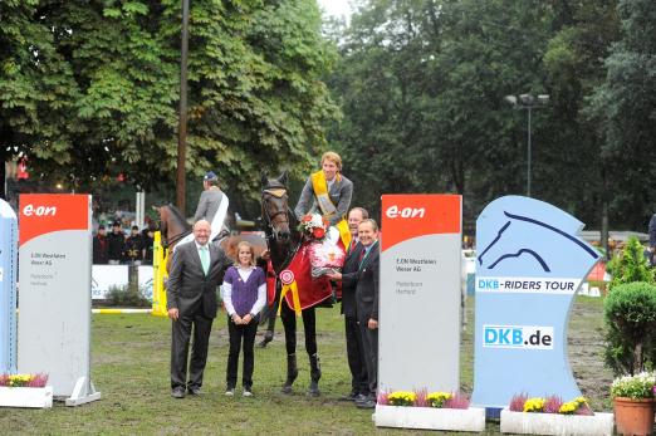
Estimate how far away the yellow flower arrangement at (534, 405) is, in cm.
1014.1
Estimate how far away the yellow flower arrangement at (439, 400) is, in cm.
1034.4
